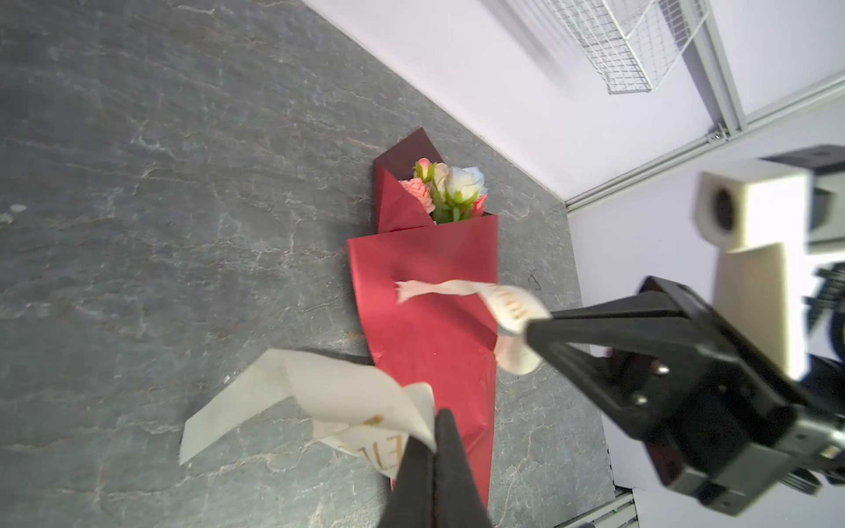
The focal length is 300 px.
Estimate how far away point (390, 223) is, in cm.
38.5
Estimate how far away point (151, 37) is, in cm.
31.1
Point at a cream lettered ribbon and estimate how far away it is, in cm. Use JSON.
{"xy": [515, 306], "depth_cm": 18.2}
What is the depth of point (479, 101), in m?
0.644
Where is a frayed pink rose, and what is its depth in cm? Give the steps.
Position in the image: (415, 185)
Opposite edges: (409, 180), (435, 208)
Span in the image = √((435 - 409)² + (208 - 180)²) = 38 px
Physical span ≈ 5.3 cm
Distance = focal length × physical span / span in the image = 300 × 5.3 / 38 = 41.8 cm
